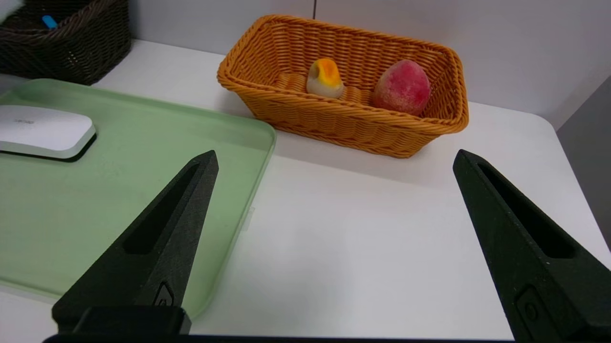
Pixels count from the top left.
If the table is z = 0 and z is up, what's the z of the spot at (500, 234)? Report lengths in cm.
Its height is 22.1 cm.

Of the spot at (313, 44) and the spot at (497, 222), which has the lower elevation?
The spot at (313, 44) is lower.

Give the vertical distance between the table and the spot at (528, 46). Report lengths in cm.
It's 10.2 cm up.

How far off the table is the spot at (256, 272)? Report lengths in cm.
It's 0.0 cm up.

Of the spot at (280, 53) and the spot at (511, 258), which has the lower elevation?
It's the spot at (280, 53).

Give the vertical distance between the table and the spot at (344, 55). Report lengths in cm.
It's 5.1 cm up.

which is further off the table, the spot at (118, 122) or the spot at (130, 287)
The spot at (130, 287) is higher.

